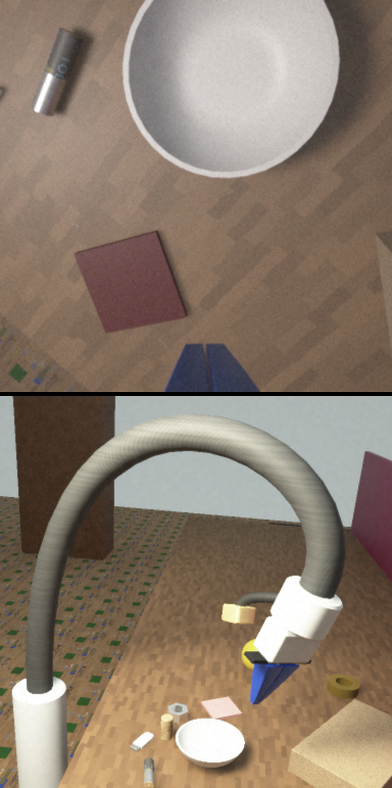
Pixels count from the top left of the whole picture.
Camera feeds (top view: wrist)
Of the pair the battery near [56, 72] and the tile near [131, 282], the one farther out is the tile.
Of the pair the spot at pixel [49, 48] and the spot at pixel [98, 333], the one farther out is the spot at pixel [98, 333].
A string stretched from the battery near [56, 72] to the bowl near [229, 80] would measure 10 centimetres.
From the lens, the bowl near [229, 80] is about 21 centimetres away.
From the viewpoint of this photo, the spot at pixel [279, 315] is 24 centimetres away.
